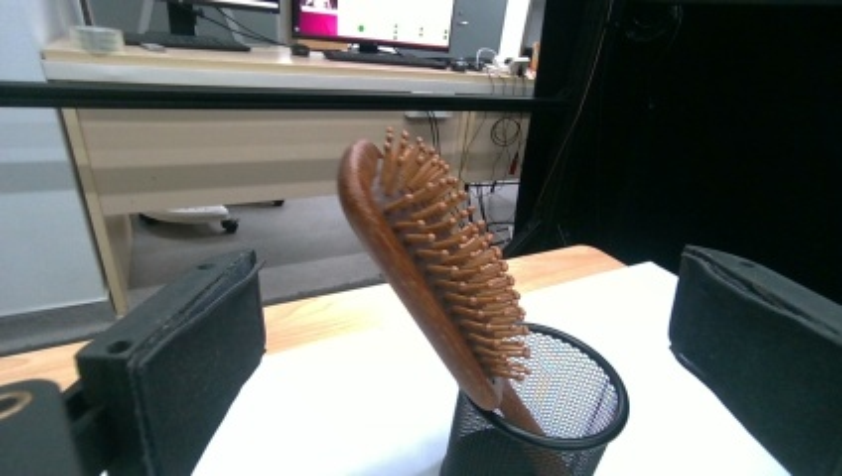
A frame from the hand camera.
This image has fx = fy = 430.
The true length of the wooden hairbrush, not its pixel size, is 0.118 meters.
